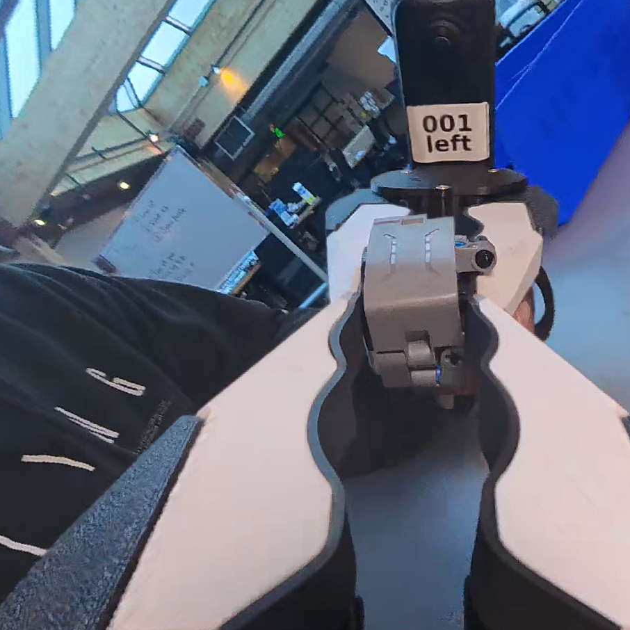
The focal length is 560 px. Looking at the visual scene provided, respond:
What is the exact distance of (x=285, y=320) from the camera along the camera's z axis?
0.498 metres

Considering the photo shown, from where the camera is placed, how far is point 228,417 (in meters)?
0.097

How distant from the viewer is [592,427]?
0.083m

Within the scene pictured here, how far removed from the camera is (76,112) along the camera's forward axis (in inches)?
220.71

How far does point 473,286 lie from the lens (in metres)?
0.159

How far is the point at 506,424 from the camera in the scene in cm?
9.1

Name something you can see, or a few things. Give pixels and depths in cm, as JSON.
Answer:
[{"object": "blue bin", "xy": [569, 91], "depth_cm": 43.7}, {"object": "white sticker", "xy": [449, 133], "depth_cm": 27.6}]

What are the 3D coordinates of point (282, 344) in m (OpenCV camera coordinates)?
(-0.005, 0.007, 0.114)

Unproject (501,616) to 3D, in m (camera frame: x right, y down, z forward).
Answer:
(0.025, 0.041, 0.069)

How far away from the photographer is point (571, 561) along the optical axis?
0.063 metres

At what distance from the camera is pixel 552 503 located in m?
0.071
